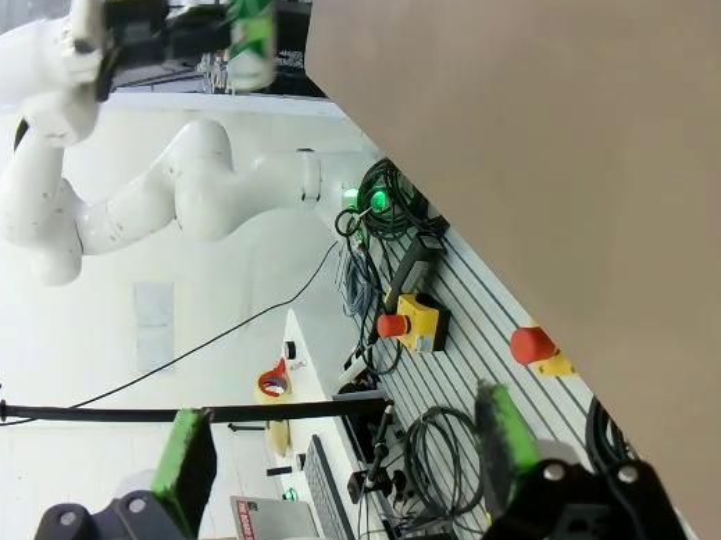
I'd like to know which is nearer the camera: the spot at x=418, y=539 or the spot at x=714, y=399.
The spot at x=714, y=399 is the nearer one.
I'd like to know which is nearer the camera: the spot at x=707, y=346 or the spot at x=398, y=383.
The spot at x=707, y=346 is the nearer one.
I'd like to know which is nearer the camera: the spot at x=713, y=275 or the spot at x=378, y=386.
The spot at x=713, y=275 is the nearer one.
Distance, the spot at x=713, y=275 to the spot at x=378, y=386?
Around 33.0 inches, point to point.
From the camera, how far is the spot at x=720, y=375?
It's roughly 10.3 inches from the lens.
